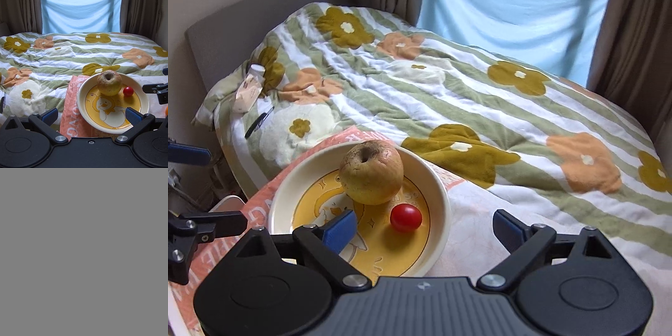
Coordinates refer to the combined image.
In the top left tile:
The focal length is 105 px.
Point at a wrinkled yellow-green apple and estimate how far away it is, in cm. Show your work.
Position in the image: (109, 83)
Edges: (109, 69), (109, 96)
Size in the image = 96 − 69 = 27 px
Physical size ≈ 7.3 cm
Depth = focal length × physical size ÷ size in the image = 105 × 7.3 ÷ 27 = 28.4 cm
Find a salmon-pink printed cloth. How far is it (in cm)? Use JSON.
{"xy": [69, 103], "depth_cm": 28.2}
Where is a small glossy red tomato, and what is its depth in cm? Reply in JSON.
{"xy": [128, 91], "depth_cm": 29.1}
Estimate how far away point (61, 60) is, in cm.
77.5
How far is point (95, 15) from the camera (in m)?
1.231
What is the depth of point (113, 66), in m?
0.693
